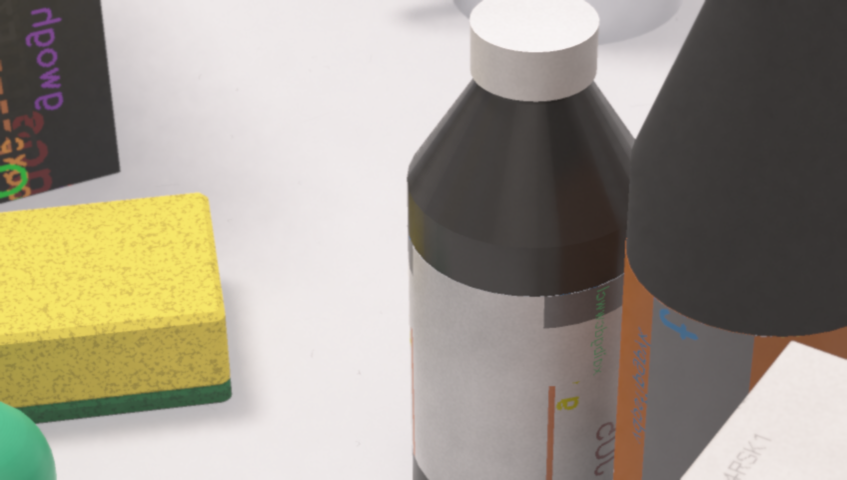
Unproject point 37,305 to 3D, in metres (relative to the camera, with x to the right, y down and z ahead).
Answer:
(-0.108, 0.018, 0.573)

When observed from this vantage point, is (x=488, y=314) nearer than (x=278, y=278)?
Yes

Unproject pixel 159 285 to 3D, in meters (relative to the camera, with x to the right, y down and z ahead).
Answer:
(-0.075, 0.013, 0.580)

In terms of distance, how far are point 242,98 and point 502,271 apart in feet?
0.86

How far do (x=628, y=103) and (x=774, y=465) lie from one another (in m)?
0.41

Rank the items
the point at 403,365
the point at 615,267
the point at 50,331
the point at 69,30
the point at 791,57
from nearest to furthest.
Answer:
the point at 791,57
the point at 615,267
the point at 50,331
the point at 403,365
the point at 69,30

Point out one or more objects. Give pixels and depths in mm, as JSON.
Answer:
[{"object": "bottle", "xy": [519, 256], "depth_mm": 479}]

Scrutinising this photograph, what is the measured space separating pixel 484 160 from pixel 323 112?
244 mm

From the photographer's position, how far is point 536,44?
467 mm

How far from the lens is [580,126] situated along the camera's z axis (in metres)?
0.48

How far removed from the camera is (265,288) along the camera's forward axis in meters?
0.63

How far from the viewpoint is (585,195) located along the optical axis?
1.570 ft

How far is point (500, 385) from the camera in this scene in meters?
0.50

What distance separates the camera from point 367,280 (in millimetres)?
635

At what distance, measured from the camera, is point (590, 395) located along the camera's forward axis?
19.96 inches

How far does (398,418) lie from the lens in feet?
1.91

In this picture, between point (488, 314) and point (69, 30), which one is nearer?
point (488, 314)

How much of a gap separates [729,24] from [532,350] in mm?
119
